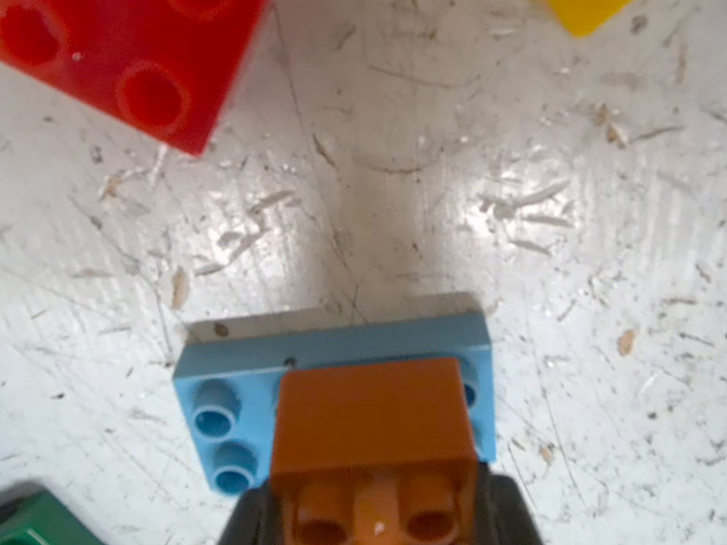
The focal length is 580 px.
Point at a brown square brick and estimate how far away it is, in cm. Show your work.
Position in the image: (368, 416)
Edge pixels: (277, 496), (475, 478)
Apparent size = √((475 − 277)² + (496 − 478)²) = 199 px
True size ≈ 3.0 cm
Distance = focal length × true size ÷ apparent size = 580 × 3.0 ÷ 199 = 8.7 cm
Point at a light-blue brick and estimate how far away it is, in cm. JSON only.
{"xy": [220, 403], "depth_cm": 11.2}
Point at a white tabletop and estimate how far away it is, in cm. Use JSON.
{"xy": [424, 187], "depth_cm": 11.2}
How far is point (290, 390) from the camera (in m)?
0.101
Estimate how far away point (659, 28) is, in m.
0.101
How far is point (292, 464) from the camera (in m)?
0.087
